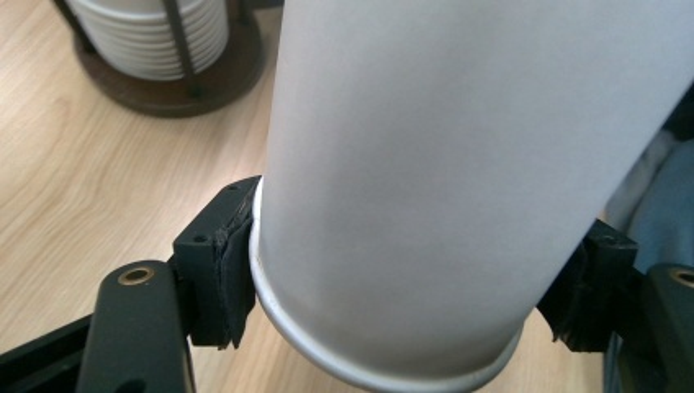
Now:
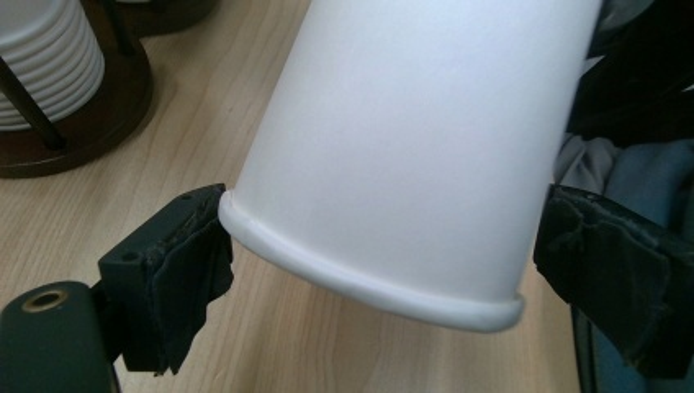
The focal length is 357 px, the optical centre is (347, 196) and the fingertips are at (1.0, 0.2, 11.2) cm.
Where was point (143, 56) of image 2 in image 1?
[254, 25]
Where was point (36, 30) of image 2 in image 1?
[200, 3]
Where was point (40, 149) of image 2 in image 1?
[182, 97]
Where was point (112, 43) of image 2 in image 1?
[235, 13]
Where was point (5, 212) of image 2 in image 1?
[156, 143]
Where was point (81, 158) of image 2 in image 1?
[209, 106]
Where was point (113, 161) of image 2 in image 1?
[231, 111]
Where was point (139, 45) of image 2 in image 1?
[252, 15]
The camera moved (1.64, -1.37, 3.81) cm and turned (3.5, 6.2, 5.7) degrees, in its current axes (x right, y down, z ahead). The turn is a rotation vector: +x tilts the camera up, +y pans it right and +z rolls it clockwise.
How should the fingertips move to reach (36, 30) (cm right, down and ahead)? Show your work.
In image 1: (200, 3)
Lens distortion: small
Corrected for the turn = (200, 3) rotated by (-3.5, -6.2, -5.7) degrees = (140, 38)
Disparity in x = 140 - 36 = 104 px
Pixels from centre = 140 - 347 = -207 px
Depth = (focal length × move right - pixels from centre × move ahead) / disparity = (357 × 1.64 - (-207) × 3.81) / 104 = (585.48 - (-788.67)) / 104 = 1374.15 / 104 = 13.2 cm
Right of the camera = (x - centre x) × depth / focal length = (36 - 347) × 13.2 / 357 = -11.5 cm
Down from the camera = (y - centre y) × depth / focal length = (30 - 196) × 13.2 / 357 = -6.1 cm
Offset = (right, down, depth) - fingertips = (-11.5, -6.1, 13.2) - (1.0, 0.2, 11.2) = (-12.5, -6.3, 2.0) cm
Between the fingers? no
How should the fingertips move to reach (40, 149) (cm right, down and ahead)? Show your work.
In image 1: (182, 97)
Lens distortion: small
Corrected for the turn = (182, 97) rotated by (-3.5, -6.2, -5.7) degrees = (127, 134)
Disparity in x = 127 - 40 = 87 px
Pixels from centre = 127 - 347 = -220 px
Depth = (focal length × move right - pixels from centre × move ahead) / disparity = (357 × 1.64 - (-220) × 3.81) / 87 = (585.48 - (-838.2)) / 87 = 1423.68 / 87 = 16.4 cm
Right of the camera ≈ -14.3 cm
Down from the camera ≈ -2.2 cm
Offset = (right, down, depth) - fingertips = (-14.3, -2.2, 16.4) - (1.0, 0.2, 11.2) = (-15.3, -2.4, 5.2) cm
Between the fingers? no
